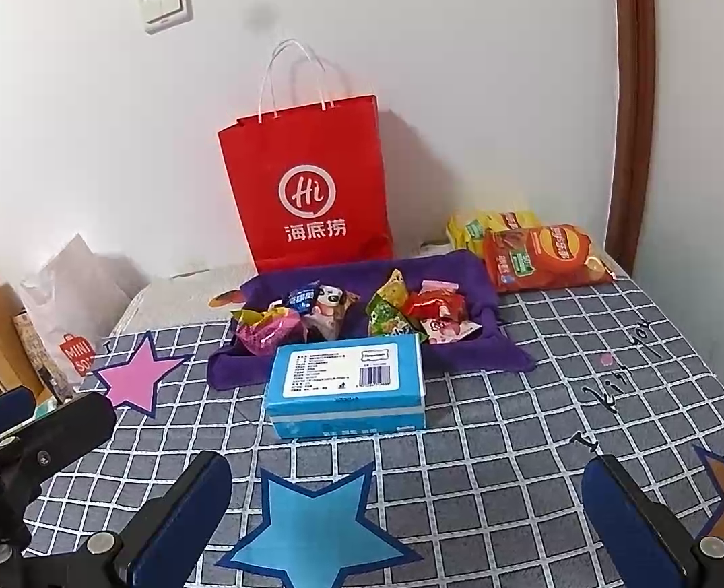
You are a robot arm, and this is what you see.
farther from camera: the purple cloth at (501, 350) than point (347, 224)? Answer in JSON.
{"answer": false}
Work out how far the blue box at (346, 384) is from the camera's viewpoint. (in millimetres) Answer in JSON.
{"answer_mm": 390}
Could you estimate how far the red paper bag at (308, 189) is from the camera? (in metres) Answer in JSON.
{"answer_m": 0.594}
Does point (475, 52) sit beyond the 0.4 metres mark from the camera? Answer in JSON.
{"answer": true}
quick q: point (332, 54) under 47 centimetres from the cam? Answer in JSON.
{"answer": false}
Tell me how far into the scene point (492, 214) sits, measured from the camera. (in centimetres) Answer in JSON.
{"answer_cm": 67.5}
